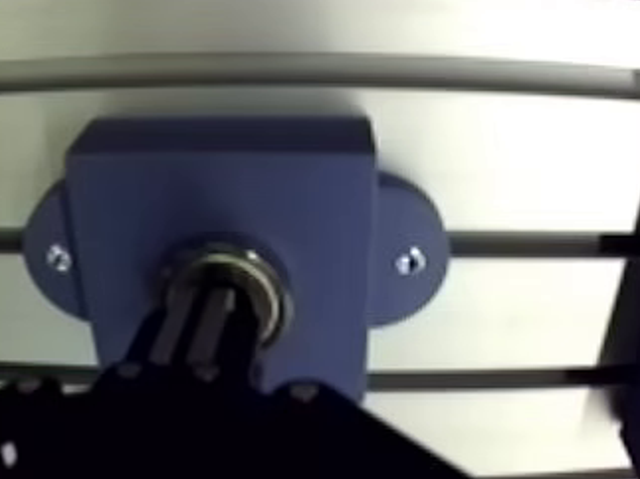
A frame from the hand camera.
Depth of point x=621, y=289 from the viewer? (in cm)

approximately 22.1 cm

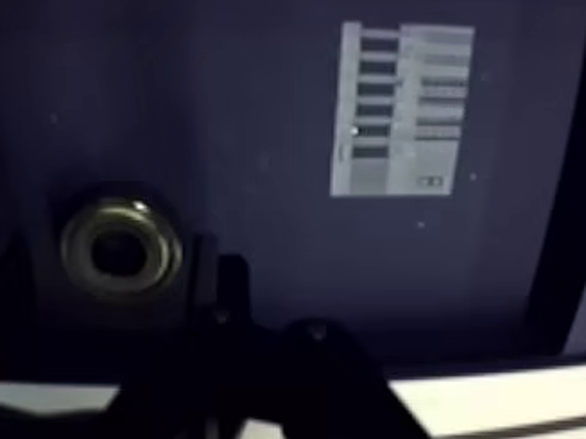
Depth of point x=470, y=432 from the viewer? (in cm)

approximately 26.6 cm

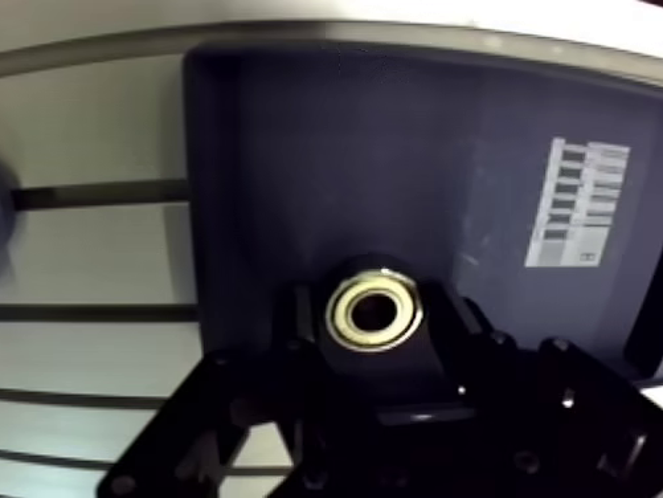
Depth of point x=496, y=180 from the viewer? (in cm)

approximately 16.5 cm

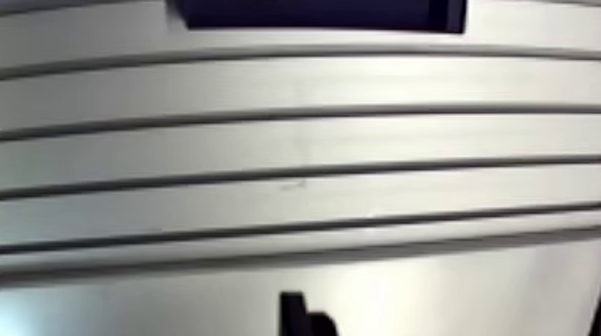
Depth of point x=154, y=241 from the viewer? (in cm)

approximately 52.3 cm

